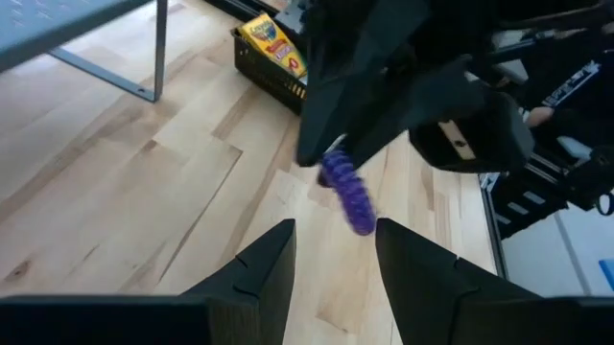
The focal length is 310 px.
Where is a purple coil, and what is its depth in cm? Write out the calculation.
Position in the image: (342, 177)
Edge pixels: (339, 198), (363, 185)
Size in the image = √((363 - 339)² + (198 - 185)²) = 27 px
Real size ≈ 1.1 cm
Depth = focal length · real size / size in the image = 310 · 1.1 / 27 = 12.6 cm
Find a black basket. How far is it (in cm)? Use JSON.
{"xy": [259, 68], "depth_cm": 42.3}
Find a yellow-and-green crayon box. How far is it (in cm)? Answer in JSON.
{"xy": [261, 32], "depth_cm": 42.4}
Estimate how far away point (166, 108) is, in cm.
35.1
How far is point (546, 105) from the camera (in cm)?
117.6
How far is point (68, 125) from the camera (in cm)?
29.1
